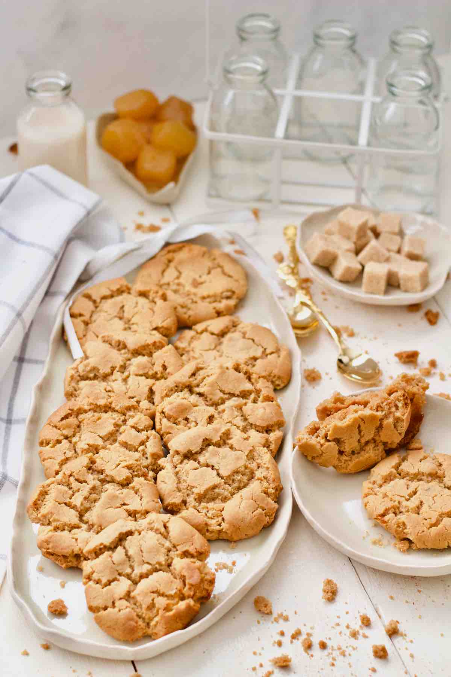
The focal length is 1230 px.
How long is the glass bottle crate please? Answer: ~206 mm
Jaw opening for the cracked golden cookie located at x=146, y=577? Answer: ~79 mm
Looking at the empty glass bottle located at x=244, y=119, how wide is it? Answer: ~51 mm
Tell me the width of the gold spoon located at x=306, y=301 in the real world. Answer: ~25 mm
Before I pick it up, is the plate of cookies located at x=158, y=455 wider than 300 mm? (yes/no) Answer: No
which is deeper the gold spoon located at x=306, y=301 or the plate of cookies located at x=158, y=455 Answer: The gold spoon
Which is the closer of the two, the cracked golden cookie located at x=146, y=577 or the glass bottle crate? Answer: The cracked golden cookie
